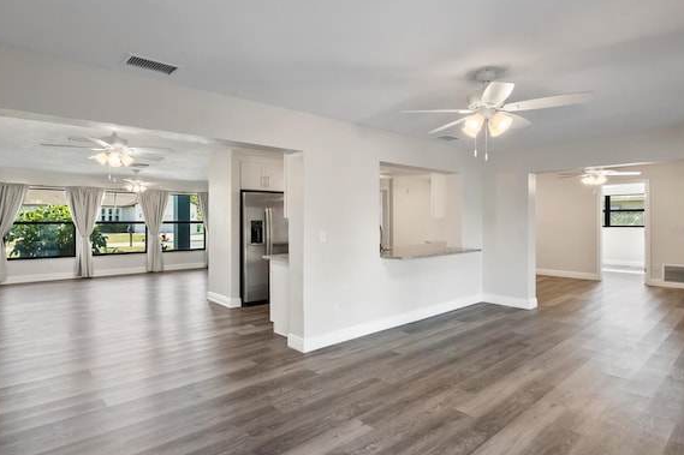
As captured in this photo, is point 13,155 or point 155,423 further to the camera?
point 13,155

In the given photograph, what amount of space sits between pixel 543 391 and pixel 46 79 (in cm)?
434

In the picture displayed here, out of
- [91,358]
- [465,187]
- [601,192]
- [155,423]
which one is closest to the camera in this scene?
[155,423]

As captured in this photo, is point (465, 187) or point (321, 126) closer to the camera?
point (321, 126)

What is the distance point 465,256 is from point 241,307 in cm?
368

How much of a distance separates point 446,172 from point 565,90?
2.63 meters

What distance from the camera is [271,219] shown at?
640 centimetres

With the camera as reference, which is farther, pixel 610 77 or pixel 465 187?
pixel 465 187

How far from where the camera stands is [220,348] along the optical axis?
4.15 meters

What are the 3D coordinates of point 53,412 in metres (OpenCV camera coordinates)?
(-2.09, 1.34, 2.74)

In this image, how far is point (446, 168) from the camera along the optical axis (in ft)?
19.2

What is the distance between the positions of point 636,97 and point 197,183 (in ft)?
34.3

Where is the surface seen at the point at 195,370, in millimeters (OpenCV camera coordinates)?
(-1365, 1330, 3545)

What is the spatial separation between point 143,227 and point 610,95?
10.7 metres

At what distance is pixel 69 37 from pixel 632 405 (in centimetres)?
462

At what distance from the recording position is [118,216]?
10340 millimetres

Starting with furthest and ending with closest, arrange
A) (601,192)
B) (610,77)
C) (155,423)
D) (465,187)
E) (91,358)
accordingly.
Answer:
(601,192), (465,187), (91,358), (610,77), (155,423)

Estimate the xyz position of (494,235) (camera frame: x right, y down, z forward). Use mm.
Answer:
(2473, 140, 6355)

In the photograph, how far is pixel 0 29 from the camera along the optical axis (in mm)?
2248

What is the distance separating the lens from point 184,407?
283 centimetres

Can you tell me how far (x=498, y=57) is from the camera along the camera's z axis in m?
2.71

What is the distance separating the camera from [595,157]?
529 cm

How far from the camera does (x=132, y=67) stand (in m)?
2.79
